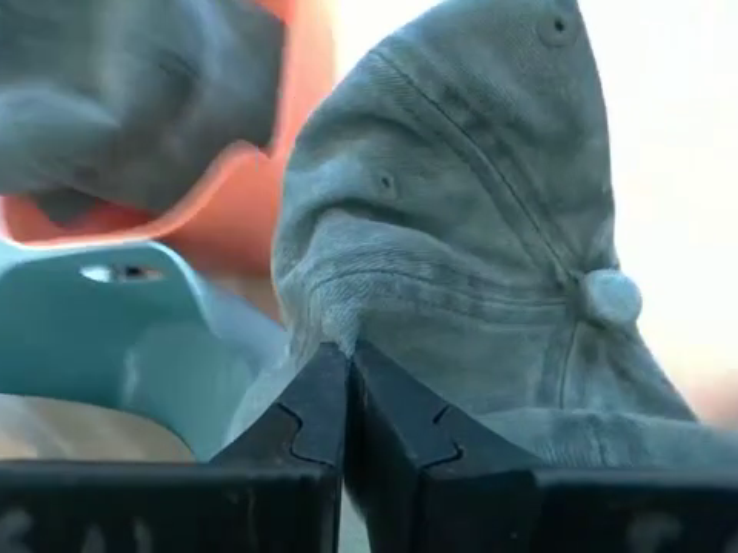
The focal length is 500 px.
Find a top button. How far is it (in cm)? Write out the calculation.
Location: (611, 292)
Endpoints: (583, 298), (641, 298)
Size in pixels = 641 - 583 = 58 px
Real size ~ 1.6 cm
Distance = focal length * real size / size in pixels = 500 * 1.6 / 58 = 13.8 cm
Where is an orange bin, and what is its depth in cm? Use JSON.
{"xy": [219, 225], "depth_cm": 26.0}
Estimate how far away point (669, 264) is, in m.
0.229
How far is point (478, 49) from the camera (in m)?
0.121
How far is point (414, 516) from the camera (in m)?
0.063
